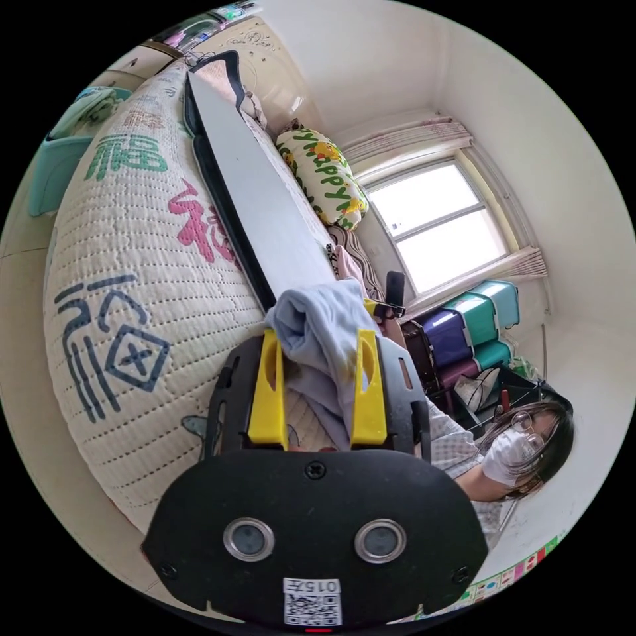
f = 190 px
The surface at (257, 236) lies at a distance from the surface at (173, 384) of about 0.2 m.
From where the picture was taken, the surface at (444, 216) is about 1.8 m away.
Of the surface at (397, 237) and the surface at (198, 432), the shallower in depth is the surface at (198, 432).
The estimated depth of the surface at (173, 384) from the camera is 0.1 m.
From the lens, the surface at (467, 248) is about 1.8 m away.
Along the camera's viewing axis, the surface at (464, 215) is 1.8 m out.
